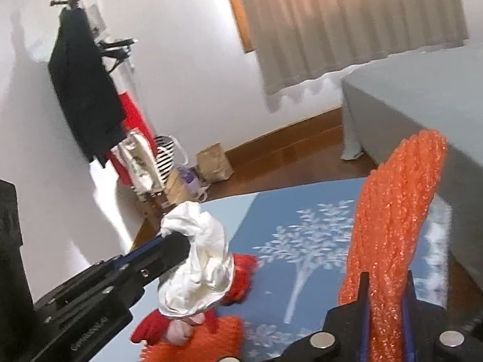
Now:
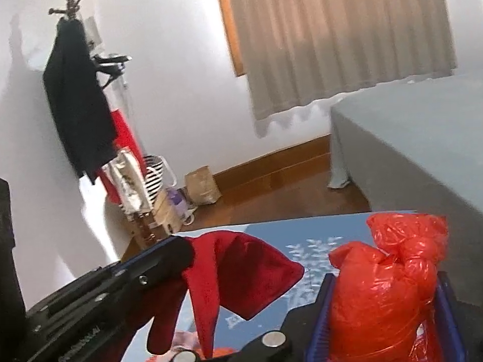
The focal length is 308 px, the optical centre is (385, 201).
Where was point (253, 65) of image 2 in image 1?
[262, 41]
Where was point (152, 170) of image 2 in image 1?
[163, 150]
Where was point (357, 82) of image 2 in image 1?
[368, 54]
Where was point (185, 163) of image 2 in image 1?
[196, 141]
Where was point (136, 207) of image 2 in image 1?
[148, 187]
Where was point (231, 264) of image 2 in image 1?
moved
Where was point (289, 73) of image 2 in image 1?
[299, 47]
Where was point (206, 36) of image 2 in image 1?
[213, 15]
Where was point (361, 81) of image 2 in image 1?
[372, 53]
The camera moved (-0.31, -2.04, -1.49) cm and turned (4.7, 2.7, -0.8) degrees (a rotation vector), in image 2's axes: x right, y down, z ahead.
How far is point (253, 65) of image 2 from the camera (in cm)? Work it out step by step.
Match in image 1: (262, 41)
Lens distortion: too large to triangulate
Depth ≈ 180.8 cm
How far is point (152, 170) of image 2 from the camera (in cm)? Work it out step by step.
Match in image 1: (163, 150)
Lens distortion: too large to triangulate
Depth ≈ 137.7 cm
